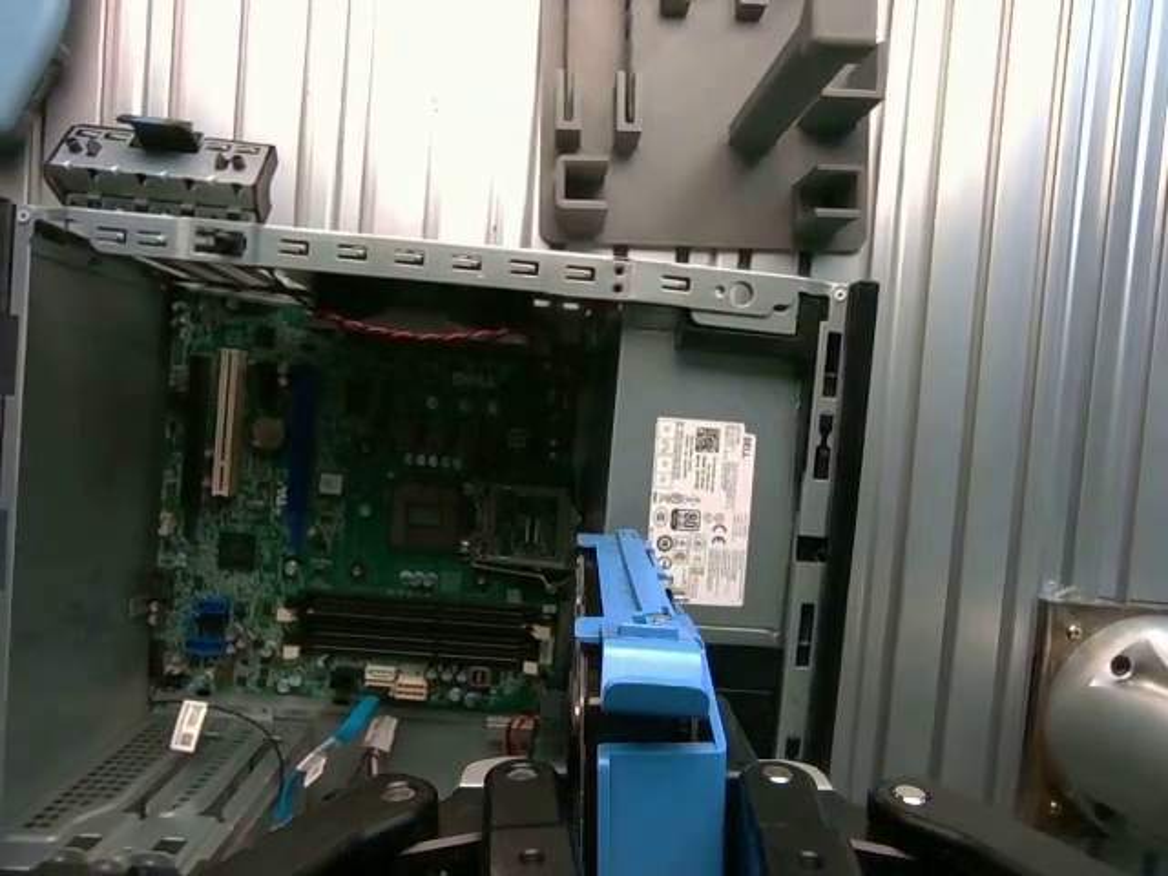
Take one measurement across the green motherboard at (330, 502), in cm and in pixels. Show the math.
Actual span: about 24.3 cm
Edges: (163, 491), (573, 518)
Span in pixels = sqrt((573 - 163)^2 + (518 - 491)^2) = 411 px
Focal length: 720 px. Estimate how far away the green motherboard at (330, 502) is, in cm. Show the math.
Distance from the camera = focal length * actual span / span in pixels = 720 * 24.3 / 411 = 42.6 cm
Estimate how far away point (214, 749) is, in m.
0.398
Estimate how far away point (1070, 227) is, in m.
0.466
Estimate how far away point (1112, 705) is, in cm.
43.5
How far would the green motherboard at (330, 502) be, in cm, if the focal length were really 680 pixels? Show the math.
Distance from the camera = focal length * actual span / span in pixels = 680 * 24.3 / 411 = 40.2 cm
